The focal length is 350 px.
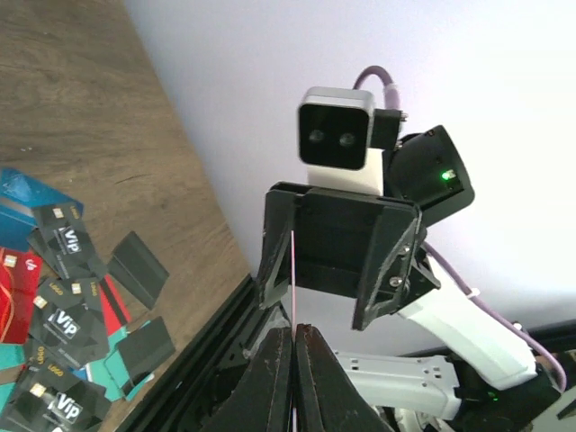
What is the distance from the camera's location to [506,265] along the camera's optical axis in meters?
0.676

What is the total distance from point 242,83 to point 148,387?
21.86 inches

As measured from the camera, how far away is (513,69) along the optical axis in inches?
22.55

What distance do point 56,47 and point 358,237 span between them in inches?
20.01

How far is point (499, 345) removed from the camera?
0.371 metres

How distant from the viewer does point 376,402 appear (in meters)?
0.443

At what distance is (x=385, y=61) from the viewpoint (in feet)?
2.049

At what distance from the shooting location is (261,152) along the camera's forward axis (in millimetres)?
729

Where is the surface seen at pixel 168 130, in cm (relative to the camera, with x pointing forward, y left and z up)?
(65.2, 22.8, 16.3)

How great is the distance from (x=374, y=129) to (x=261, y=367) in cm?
16.8

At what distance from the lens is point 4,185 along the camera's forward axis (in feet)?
1.152

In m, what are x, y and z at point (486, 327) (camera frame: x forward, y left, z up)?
(0.366, -0.204, -0.113)

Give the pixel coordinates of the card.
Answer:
(293, 271)

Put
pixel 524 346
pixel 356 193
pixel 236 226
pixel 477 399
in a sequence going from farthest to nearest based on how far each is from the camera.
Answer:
pixel 236 226 → pixel 477 399 → pixel 524 346 → pixel 356 193

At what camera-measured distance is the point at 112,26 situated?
60.7 cm

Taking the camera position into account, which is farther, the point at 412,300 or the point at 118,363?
the point at 118,363

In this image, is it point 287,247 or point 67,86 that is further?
point 67,86

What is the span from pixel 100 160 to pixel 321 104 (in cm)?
39.5
